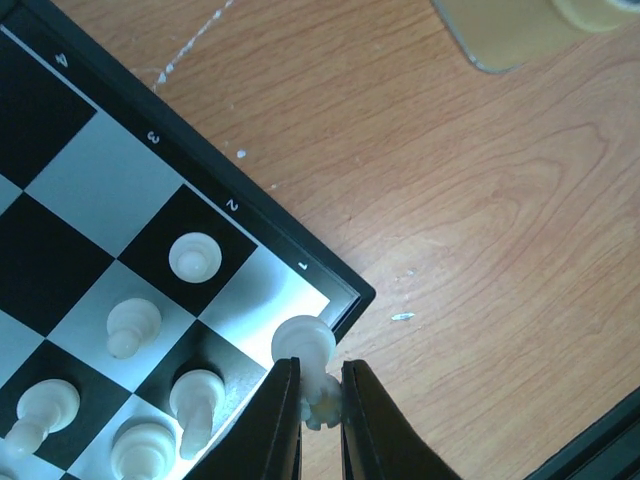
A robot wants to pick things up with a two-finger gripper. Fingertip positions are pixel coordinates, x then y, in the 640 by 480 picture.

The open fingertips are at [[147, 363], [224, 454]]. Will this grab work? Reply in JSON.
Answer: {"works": true}

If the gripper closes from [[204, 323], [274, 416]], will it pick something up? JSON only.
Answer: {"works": false, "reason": "misses"}

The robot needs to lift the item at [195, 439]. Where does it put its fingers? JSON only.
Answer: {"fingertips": [[137, 407], [257, 405]]}

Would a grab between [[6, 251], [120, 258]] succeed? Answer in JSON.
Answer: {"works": false, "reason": "misses"}

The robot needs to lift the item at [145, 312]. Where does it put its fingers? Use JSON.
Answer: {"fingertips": [[81, 298], [188, 346]]}

